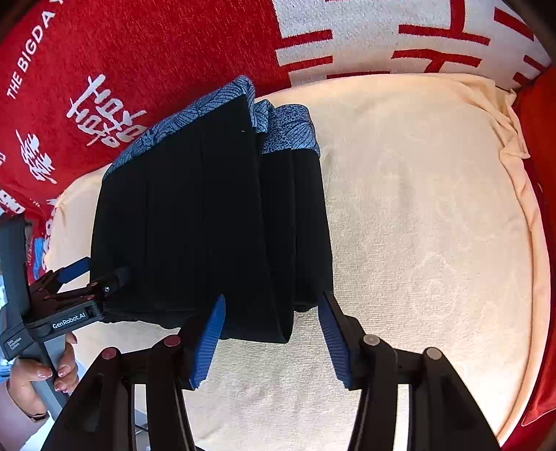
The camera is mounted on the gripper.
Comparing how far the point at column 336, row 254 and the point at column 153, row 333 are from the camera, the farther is the point at column 153, row 333.
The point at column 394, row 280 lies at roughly 15.0 centimeters from the camera.
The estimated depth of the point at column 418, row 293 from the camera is 14.1 centimeters.
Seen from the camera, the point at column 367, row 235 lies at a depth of 16.6 centimeters.
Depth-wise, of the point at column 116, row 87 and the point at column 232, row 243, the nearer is the point at column 232, row 243.
